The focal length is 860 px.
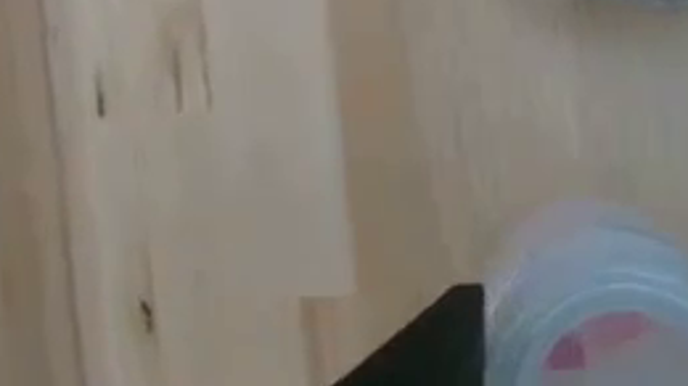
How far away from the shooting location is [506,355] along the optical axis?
0.101 m

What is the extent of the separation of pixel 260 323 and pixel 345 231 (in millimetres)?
44

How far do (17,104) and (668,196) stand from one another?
241mm

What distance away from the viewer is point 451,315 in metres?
0.095

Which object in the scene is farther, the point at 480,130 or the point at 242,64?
the point at 242,64

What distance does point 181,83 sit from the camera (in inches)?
12.51

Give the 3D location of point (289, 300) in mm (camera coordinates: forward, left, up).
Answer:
(315, 17, -38)

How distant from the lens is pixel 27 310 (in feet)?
1.062

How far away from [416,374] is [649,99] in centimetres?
10.1

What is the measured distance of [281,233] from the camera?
315mm

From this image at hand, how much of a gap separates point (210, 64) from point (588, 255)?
231 millimetres

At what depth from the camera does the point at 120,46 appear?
12.58 inches

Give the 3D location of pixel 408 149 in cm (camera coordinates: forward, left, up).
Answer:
(31.0, -2.4, 1.6)

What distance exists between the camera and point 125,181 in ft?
1.050

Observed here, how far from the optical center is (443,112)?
0.163 meters

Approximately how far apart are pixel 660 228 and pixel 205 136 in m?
0.194

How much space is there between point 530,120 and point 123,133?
0.194 m

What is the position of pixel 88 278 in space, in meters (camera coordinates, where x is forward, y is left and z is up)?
(0.321, 0.086, -0.030)

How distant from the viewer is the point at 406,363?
0.082m

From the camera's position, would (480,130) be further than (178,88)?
No
